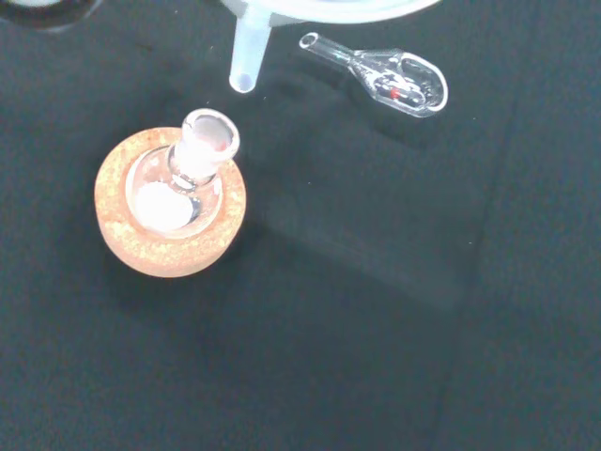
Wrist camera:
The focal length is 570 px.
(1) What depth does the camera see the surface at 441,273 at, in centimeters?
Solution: 37.5 cm
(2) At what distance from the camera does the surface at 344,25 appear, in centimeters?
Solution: 40.9 cm
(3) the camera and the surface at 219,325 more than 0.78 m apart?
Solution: No
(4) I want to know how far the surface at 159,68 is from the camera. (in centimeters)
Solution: 35.8 cm
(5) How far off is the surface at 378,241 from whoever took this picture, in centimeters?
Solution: 36.8 cm
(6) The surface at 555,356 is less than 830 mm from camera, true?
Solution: Yes
